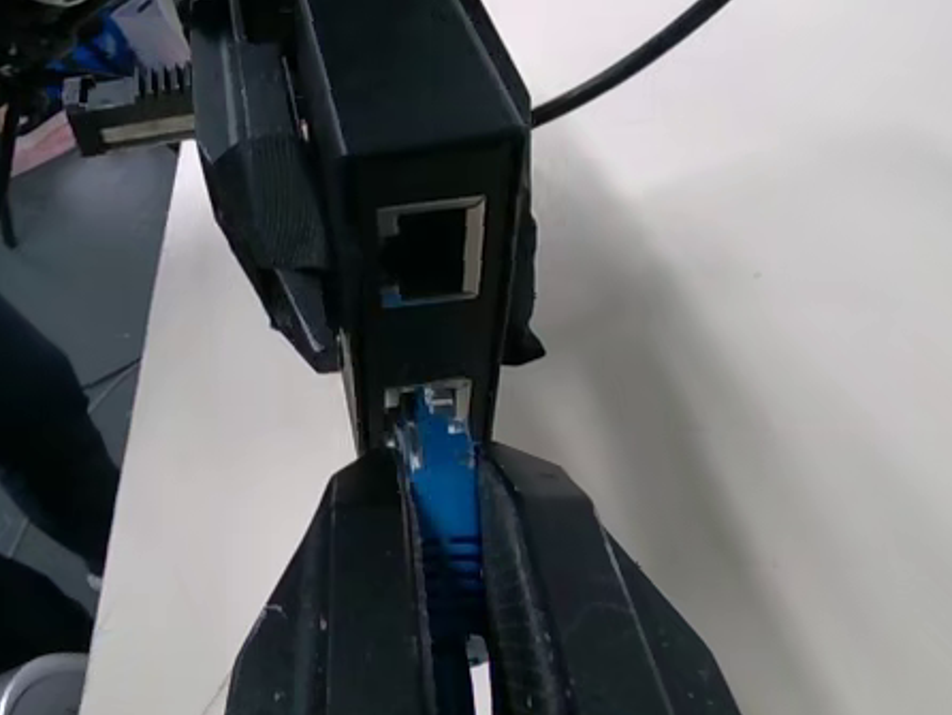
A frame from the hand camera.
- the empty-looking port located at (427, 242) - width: 1.2 cm
